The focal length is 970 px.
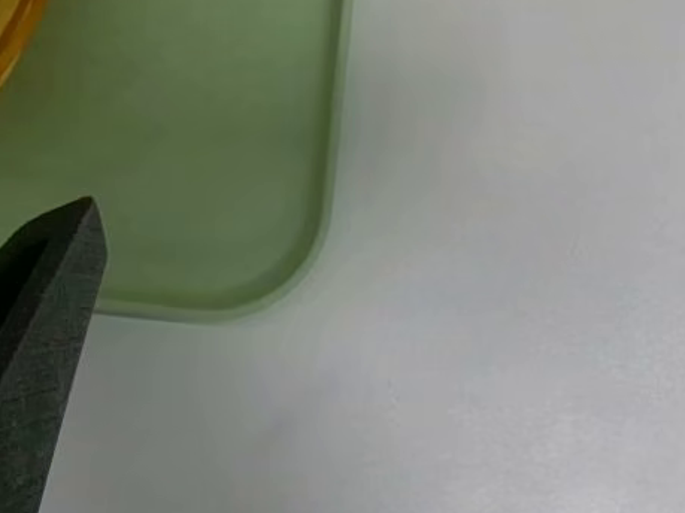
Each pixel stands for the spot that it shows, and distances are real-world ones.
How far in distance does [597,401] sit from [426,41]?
122 mm

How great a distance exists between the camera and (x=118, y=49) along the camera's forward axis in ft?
0.962

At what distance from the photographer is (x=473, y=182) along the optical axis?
293 millimetres

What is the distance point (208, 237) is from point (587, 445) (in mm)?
131

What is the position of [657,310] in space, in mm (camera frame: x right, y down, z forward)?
(96, 17, 292)

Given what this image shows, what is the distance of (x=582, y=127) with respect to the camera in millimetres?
293

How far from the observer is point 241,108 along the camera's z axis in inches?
11.53

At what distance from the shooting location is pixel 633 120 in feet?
0.961

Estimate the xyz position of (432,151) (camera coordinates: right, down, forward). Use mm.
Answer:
(27, -32, 293)

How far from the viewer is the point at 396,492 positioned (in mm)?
292

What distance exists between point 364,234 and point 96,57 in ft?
0.315

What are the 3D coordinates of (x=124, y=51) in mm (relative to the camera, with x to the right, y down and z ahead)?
(-65, -61, 293)

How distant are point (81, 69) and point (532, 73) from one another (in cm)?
13.5

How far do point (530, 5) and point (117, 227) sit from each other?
14.2 centimetres

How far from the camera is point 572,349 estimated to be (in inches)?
11.50

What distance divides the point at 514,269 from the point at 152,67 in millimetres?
124

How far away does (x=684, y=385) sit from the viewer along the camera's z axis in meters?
0.292

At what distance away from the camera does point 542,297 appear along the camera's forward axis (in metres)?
0.292
